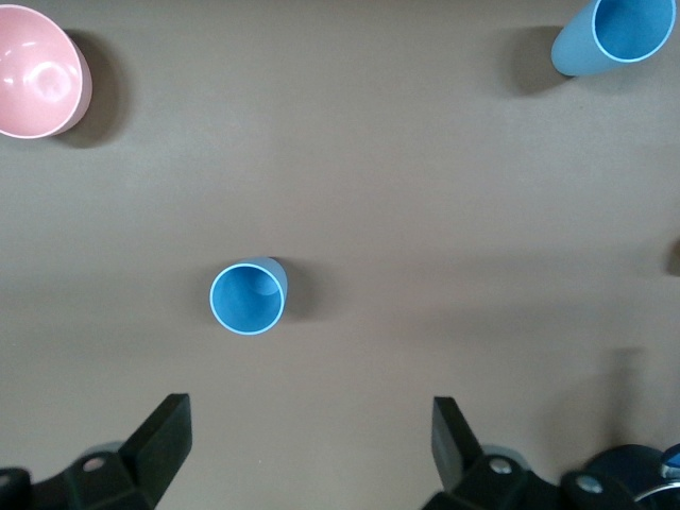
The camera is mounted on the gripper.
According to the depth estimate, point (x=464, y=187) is 0.52 m from the camera.
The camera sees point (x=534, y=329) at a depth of 0.55 m.
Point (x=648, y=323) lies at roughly 0.55 m from the camera.
